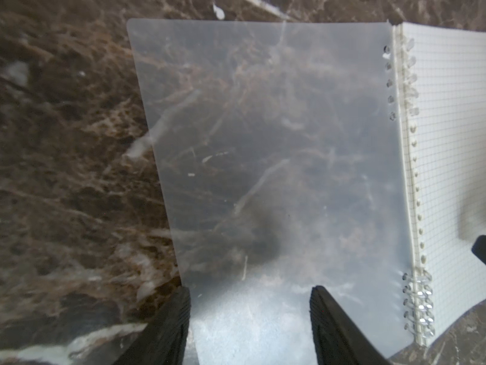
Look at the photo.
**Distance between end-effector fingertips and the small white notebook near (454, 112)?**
Approx. 20.3 cm.

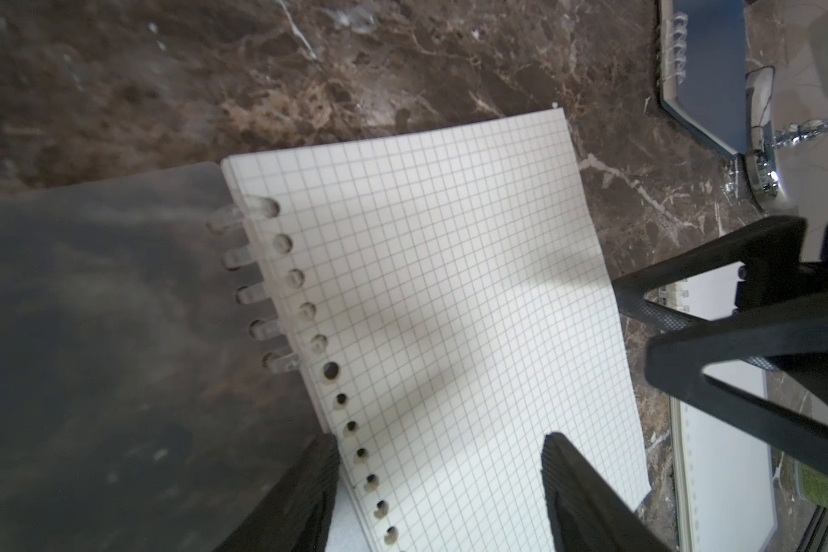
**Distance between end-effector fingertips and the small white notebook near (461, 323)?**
Approx. 4.4 cm.

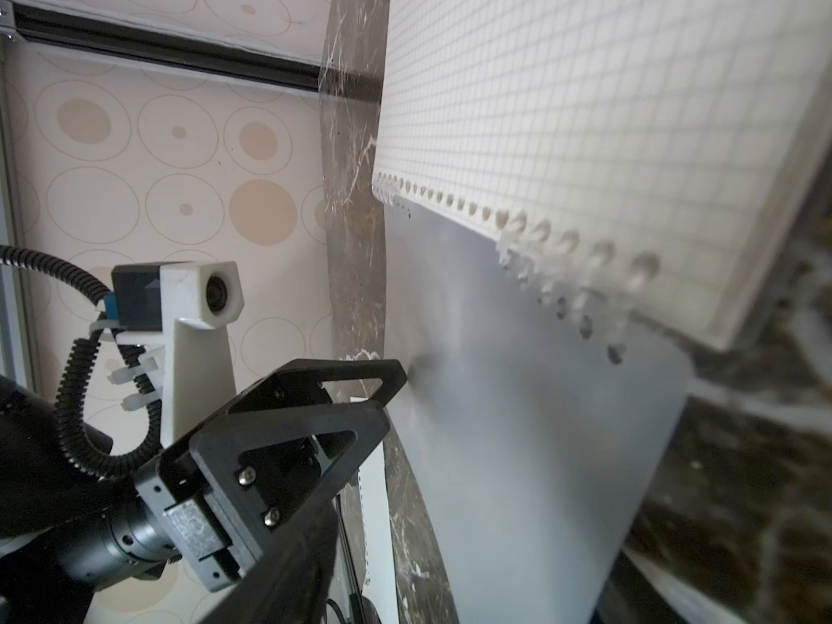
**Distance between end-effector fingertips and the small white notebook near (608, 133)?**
Approx. 9.3 cm.

